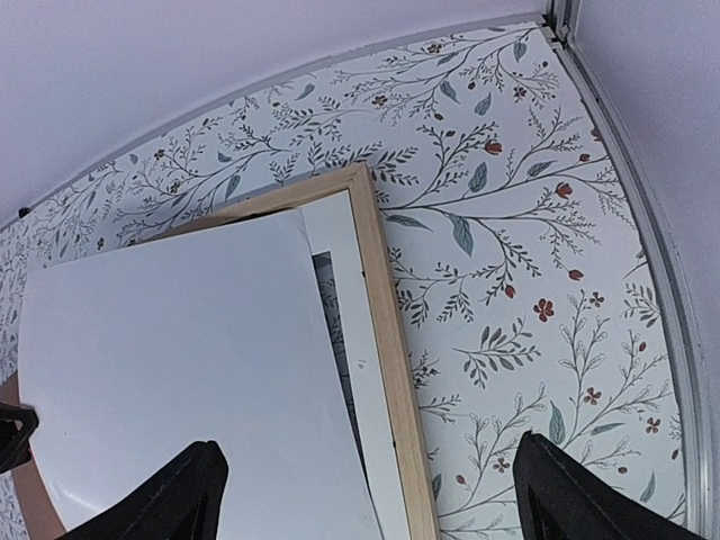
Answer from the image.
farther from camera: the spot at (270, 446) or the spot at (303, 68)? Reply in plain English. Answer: Between the spot at (270, 446) and the spot at (303, 68), the more distant from the lens is the spot at (303, 68).
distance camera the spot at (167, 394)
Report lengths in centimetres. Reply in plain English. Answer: Looking through the camera, the spot at (167, 394) is about 29.0 centimetres away.
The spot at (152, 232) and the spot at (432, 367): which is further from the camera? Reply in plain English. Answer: Checking the spot at (152, 232) against the spot at (432, 367), the farther from the camera turns out to be the spot at (152, 232).
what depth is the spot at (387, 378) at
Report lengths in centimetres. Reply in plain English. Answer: The spot at (387, 378) is at a depth of 27.2 centimetres.
